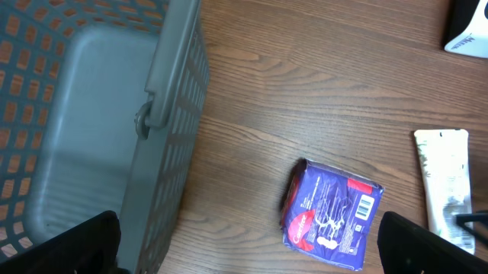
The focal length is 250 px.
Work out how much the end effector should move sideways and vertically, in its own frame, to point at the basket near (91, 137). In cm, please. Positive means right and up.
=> [-25.9, -10.9]
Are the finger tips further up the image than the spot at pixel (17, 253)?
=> yes
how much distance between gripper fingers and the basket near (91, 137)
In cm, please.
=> 41.2
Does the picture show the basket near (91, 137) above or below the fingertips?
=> above
